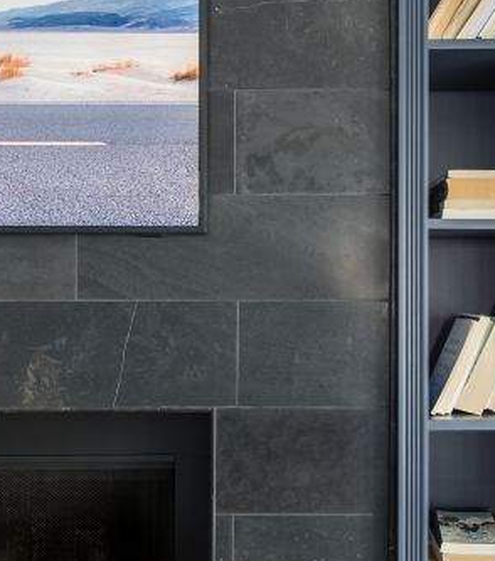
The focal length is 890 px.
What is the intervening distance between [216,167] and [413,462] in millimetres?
707

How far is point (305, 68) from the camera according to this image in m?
1.84

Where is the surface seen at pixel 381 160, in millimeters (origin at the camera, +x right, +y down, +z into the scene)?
(271, -241, 1806)

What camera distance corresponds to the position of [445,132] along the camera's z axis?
6.45 feet

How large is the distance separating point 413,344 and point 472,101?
62cm

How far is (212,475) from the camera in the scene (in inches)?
70.5

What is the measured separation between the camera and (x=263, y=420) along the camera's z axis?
179 cm

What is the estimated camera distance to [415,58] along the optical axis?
1.73m

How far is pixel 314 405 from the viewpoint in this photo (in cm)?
179

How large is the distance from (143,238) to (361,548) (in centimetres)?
77

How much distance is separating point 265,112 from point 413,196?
357mm

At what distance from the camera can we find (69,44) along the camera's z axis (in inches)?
73.1

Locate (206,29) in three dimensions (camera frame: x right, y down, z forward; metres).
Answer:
(-0.08, -0.50, 1.85)

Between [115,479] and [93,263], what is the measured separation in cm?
49

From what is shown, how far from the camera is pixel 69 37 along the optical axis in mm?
1859

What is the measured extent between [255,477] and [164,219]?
1.81 ft

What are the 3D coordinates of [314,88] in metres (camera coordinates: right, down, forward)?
(0.14, -0.39, 1.83)

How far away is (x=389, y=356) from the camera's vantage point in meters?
1.78
